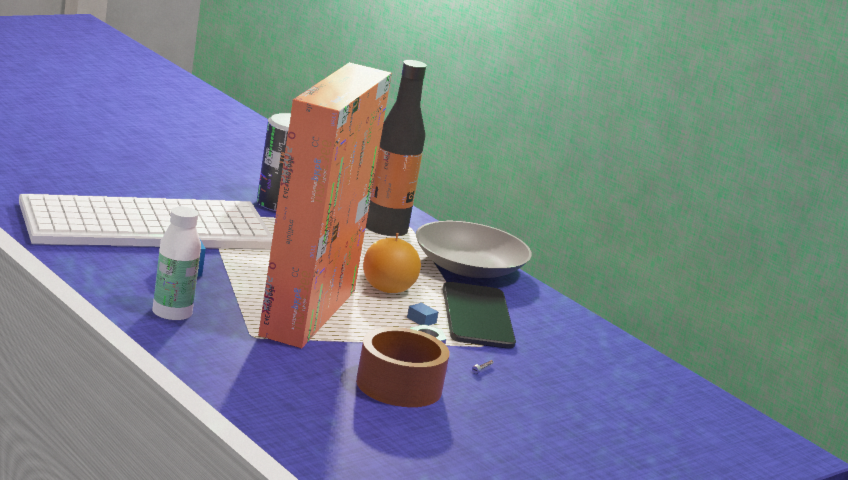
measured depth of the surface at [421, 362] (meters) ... 1.75
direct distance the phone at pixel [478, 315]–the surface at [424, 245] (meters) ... 0.19
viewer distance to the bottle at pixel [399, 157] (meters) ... 2.09
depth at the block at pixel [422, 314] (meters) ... 1.88
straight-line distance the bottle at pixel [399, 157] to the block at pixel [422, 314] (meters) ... 0.29
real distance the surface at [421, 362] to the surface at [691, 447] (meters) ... 0.30
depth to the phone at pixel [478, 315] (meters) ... 1.92
